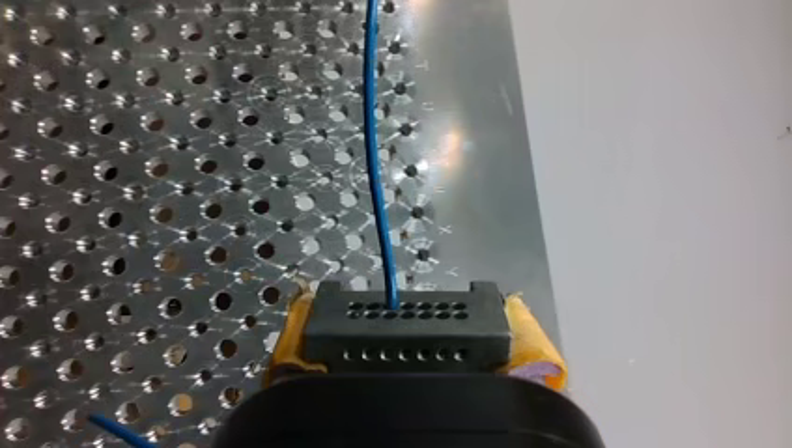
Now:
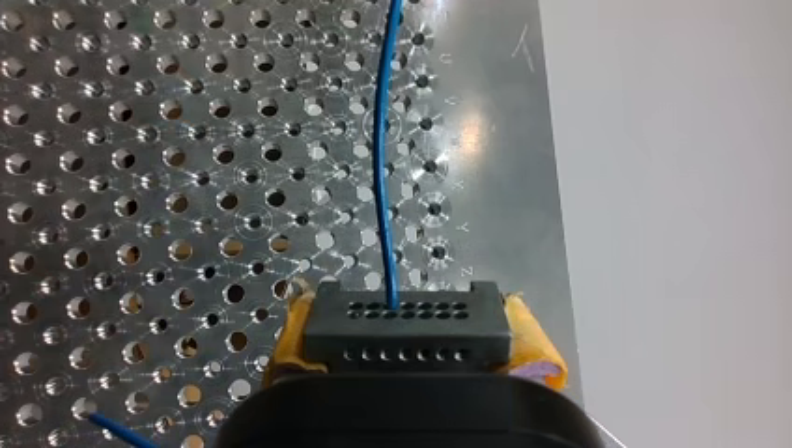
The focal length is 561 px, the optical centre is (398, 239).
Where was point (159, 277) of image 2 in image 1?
[146, 287]
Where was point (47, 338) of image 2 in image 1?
[35, 352]
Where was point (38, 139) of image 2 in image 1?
[20, 153]
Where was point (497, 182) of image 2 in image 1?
[476, 184]
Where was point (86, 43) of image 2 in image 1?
[65, 58]
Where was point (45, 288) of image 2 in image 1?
[32, 301]
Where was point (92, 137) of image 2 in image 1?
[74, 150]
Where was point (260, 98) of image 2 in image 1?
[241, 107]
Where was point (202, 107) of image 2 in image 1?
[183, 118]
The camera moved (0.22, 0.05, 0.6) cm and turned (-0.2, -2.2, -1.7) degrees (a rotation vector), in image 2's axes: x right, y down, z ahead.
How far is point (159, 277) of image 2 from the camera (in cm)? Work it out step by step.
Match in image 1: (146, 287)
Lens distortion: small
With the camera's turn undone = (146, 287) rotated by (0.2, 2.2, 1.7) degrees = (170, 277)
Disparity in x = 170 − 159 = 11 px
Pixels from centre = 170 − 398 = -228 px
Depth = (focal length × move right − pixels from centre × move ahead) / disparity = (561 × 0.22 − (-228) × 0.6) / 11 = (123.42 − (-136.8)) / 11 = 260.22 / 11 = 23.7 cm
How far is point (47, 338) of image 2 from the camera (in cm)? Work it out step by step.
Match in image 1: (35, 352)
Lens distortion: small
With the camera's turn undone = (35, 352) rotated by (0.2, 2.2, 1.7) degrees = (62, 337)
Disparity in x = 62 − 47 = 15 px
Pixels from centre = 62 − 398 = -336 px
Depth = (focal length × move right − pixels from centre × move ahead) / disparity = (561 × 0.22 − (-336) × 0.6) / 15 = (123.42 − (-201.6)) / 15 = 325.02 / 15 = 21.7 cm
